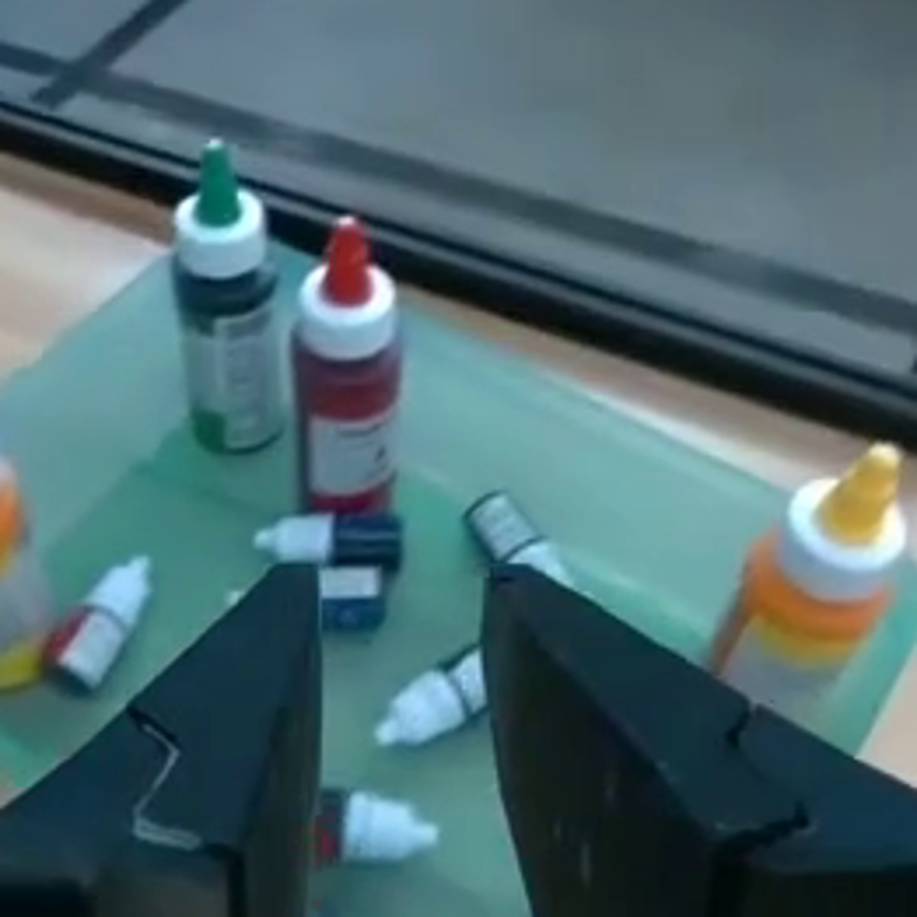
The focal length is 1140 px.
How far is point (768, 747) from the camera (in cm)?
7.1
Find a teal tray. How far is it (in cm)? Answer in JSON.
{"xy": [652, 512], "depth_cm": 39.5}
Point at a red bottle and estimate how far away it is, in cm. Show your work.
Pixel: (348, 302)
Edges: (295, 365), (400, 365)
Size in pixels = 400 - 295 = 105 px
Physical size: about 3.1 cm
Depth = focal length * physical size / size in pixels = 1140 * 3.1 / 105 = 33.7 cm
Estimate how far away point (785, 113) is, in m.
2.065
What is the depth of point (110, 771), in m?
0.067
